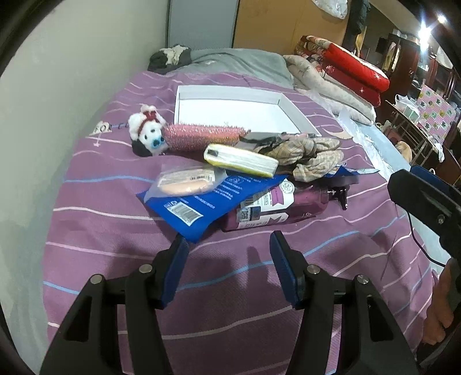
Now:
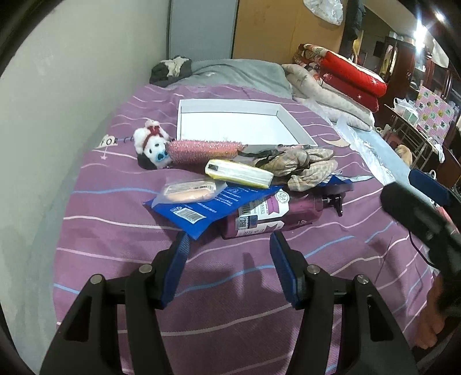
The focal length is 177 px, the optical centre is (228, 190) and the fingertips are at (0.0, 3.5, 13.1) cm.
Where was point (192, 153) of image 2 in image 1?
[190, 138]
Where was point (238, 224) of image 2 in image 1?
[240, 216]
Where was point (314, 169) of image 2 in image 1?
[321, 159]
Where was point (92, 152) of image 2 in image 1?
[85, 139]
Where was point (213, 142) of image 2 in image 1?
[213, 127]
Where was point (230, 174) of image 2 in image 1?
[231, 161]
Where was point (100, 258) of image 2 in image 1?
[89, 252]
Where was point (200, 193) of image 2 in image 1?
[197, 185]
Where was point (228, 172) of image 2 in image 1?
[229, 158]
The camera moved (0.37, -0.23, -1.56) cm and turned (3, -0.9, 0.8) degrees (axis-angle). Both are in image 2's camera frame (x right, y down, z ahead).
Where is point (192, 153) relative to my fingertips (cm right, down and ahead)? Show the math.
Match in image 1: (190, 138)
Lens distortion: small
Without the rotation = (190, 138) rotated by (-3, 0.9, -0.8) degrees = (193, 149)
Disparity in y = 149 - 153 = -4 px, too small to triangulate
Depth ≈ 20.6 cm
Right of the camera = (x - centre x) × depth / focal length = (192 - 228) × 20.6 / 177 = -4.2 cm
Down from the camera = (y - centre y) × depth / focal length = (153 - 190) × 20.6 / 177 = -4.3 cm
Offset = (right, down, depth) - fingertips = (-4.2, -4.3, 20.6) - (0.0, 3.5, 13.1) = (-4.2, -7.8, 7.5) cm
Would the fingertips close on that exact spot? no
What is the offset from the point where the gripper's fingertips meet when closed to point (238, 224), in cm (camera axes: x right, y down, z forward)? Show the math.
Match in image 1: (240, 216)
Lens distortion: small
Without the rotation = (240, 216) rotated by (-3, 0.9, -0.8) degrees = (243, 225)
Disparity in x = 243 - 238 = 5 px, too small to triangulate
Depth ≈ 17.9 cm
Right of the camera = (x - centre x) × depth / focal length = (238 - 228) × 17.9 / 177 = 1.0 cm
Down from the camera = (y - centre y) × depth / focal length = (224 - 190) × 17.9 / 177 = 3.4 cm
Offset = (right, down, depth) - fingertips = (1.0, 3.4, 17.9) - (0.0, 3.5, 13.1) = (1.0, -0.1, 4.8) cm
Would the fingertips close on that exact spot? no
